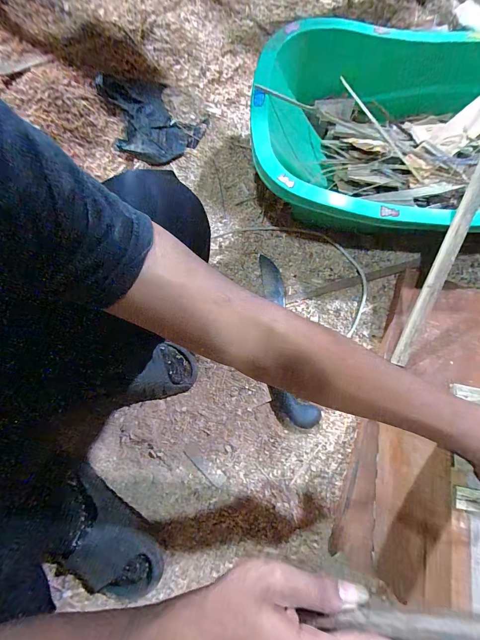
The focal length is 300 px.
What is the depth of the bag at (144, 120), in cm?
71.7
